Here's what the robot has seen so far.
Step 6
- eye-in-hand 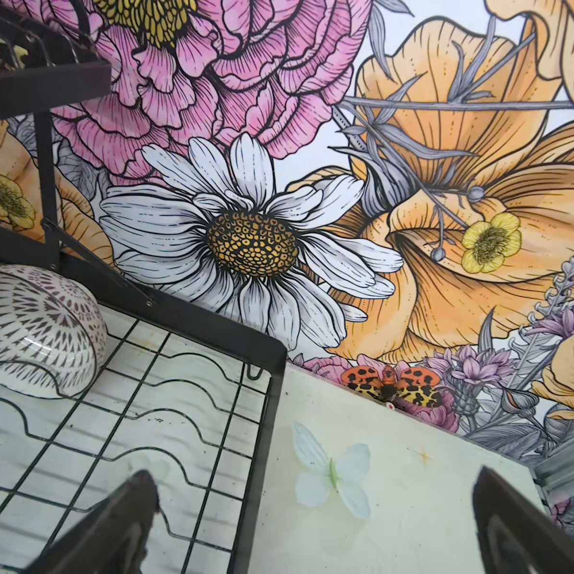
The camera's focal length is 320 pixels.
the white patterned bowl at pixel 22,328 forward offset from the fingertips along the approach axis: 19 cm
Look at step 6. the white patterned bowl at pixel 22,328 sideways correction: left by 26 cm
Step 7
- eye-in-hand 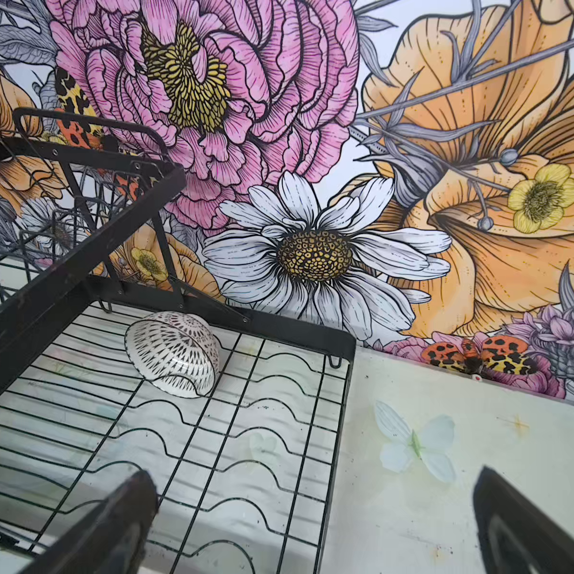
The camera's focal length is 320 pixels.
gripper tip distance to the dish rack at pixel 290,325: 34 cm
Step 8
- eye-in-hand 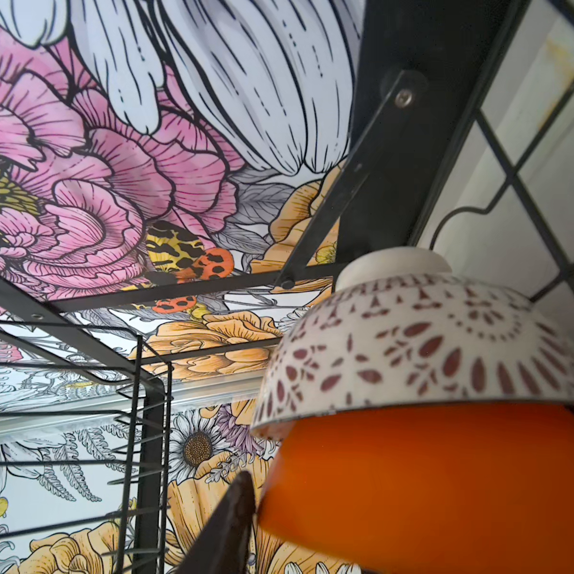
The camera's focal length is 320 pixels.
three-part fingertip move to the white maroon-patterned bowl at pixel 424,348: right by 3 cm, up by 5 cm, back by 0 cm
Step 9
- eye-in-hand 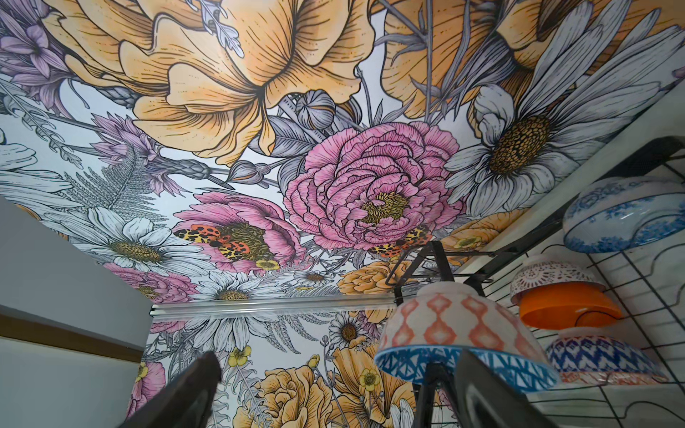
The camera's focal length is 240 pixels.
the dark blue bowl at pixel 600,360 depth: 29 cm
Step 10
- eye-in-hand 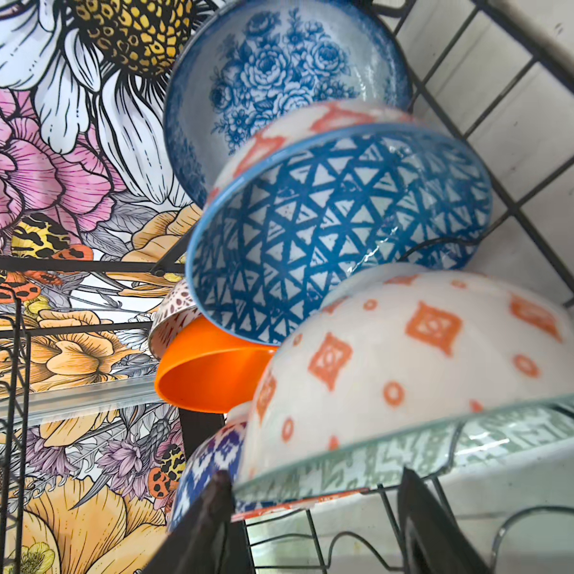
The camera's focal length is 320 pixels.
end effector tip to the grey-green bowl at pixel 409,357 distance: 6 cm
